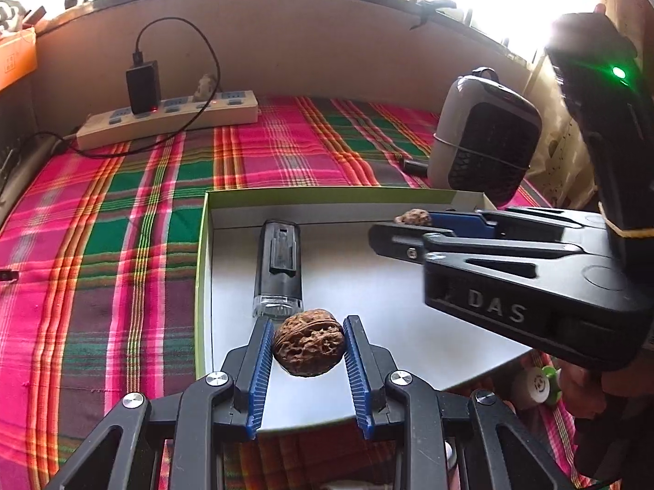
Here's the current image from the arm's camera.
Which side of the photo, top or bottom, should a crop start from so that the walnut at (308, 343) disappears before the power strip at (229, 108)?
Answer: bottom
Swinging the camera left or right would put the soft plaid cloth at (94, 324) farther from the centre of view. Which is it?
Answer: right
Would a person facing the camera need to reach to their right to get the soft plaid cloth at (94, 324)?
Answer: yes
